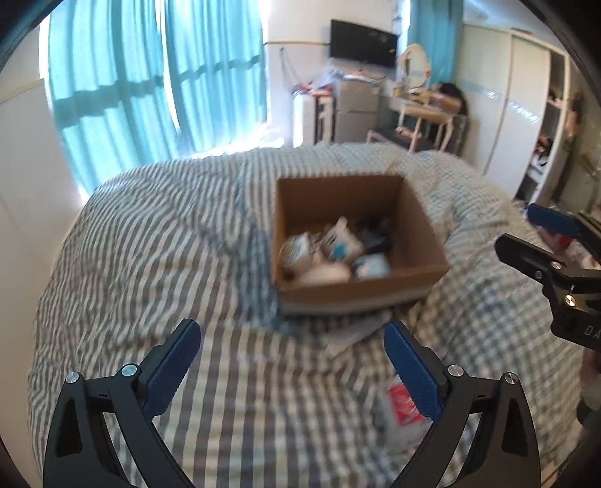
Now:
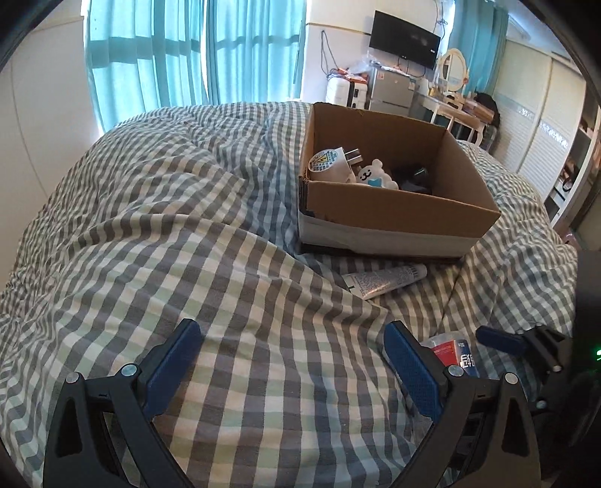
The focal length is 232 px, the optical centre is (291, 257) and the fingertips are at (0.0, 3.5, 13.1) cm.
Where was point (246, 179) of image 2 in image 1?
[230, 259]
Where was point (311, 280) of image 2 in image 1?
[294, 351]
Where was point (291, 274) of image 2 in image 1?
[279, 350]
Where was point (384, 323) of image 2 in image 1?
[353, 370]
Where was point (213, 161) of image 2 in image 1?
[200, 246]
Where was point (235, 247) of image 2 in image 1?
[235, 342]
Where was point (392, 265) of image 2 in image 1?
[360, 317]
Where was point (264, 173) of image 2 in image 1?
[244, 247]
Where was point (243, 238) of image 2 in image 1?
[240, 333]
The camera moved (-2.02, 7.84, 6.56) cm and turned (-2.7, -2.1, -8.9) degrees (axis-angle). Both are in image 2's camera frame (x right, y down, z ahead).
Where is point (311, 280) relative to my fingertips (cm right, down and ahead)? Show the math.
Match in image 1: (294, 351)
Lens distortion: too large to triangulate
Depth: about 19.6 cm
Right of the camera = (x - centre x) * depth / focal length = (311 - 291) * 19.6 / 232 = 1.7 cm
Down from the camera = (y - centre y) * depth / focal length = (280 - 257) * 19.6 / 232 = 1.9 cm
From the fingertips = (right, down, depth) - fingertips = (1.7, 1.9, 19.6) - (0.0, 3.5, 13.1) = (1.7, -1.6, 6.5) cm
Would the fingertips close on that exact spot? no
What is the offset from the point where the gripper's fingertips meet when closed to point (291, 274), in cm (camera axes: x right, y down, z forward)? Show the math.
Match in image 1: (279, 350)
Lens distortion: too large to triangulate
Depth: about 19.4 cm
Right of the camera = (x - centre x) * depth / focal length = (291 - 291) * 19.4 / 232 = 0.0 cm
Down from the camera = (y - centre y) * depth / focal length = (274 - 257) * 19.4 / 232 = 1.4 cm
From the fingertips = (right, down, depth) - fingertips = (0.0, 1.4, 19.4) - (0.0, 3.5, 13.1) = (0.0, -2.1, 6.3) cm
Would the fingertips close on that exact spot? no
